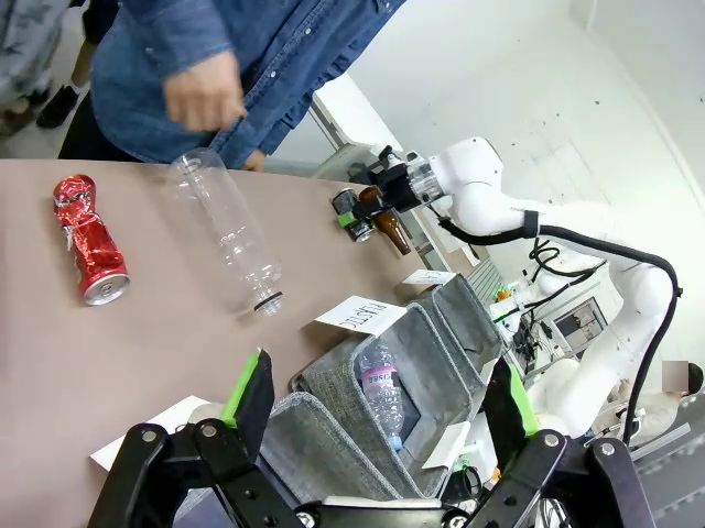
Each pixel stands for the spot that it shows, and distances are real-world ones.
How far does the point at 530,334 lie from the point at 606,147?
5.772 feet

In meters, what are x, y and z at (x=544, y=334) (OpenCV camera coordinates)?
(1.331, 0.450, 2.529)

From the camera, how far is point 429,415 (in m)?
0.67

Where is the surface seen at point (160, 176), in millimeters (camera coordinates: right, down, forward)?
(-267, -130, 502)

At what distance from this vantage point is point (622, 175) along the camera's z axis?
8.749 feet

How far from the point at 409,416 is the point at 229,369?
351mm

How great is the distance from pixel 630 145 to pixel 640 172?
0.23m

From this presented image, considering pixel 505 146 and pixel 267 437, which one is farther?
pixel 505 146

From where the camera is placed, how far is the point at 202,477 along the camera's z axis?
3.70 inches

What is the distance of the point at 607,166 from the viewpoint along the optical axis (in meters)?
2.73

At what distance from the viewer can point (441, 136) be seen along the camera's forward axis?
3.49 metres

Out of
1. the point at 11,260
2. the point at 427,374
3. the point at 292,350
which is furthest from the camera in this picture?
the point at 427,374

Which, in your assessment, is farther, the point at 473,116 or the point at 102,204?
the point at 473,116

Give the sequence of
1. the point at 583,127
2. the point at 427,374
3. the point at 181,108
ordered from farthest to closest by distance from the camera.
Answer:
1. the point at 583,127
2. the point at 427,374
3. the point at 181,108

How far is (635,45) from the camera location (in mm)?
2365

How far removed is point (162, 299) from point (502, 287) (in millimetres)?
2433

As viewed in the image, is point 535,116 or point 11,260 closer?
point 11,260

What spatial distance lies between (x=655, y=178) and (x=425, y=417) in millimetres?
3124

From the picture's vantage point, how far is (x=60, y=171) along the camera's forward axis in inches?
14.57

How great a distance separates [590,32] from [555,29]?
32.9cm

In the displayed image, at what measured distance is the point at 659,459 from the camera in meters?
2.50

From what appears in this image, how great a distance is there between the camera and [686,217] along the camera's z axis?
240.7 cm

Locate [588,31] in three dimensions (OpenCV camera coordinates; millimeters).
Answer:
(2067, -2091, 2611)
